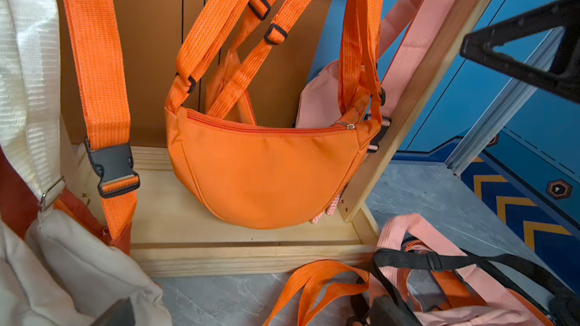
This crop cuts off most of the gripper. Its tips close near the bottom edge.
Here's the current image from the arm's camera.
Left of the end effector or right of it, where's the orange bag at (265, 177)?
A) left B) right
B)
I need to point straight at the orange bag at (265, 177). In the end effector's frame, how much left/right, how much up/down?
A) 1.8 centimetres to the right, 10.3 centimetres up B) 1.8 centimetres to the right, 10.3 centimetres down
B)
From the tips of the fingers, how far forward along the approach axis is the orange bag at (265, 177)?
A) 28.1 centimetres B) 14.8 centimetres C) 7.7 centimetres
A)
